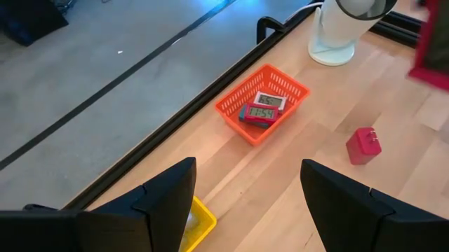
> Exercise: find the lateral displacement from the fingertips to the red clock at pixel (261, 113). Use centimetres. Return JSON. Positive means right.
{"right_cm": 5.6}
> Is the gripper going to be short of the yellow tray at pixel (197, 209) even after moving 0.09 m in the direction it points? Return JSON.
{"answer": true}
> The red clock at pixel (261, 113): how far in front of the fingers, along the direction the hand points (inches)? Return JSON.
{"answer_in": 12.9}
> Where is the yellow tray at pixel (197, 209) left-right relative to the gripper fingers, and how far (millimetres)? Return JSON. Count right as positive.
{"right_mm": -58}
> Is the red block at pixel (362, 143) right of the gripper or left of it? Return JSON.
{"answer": "right"}
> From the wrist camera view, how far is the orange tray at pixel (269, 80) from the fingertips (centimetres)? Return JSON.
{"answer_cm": 40.7}
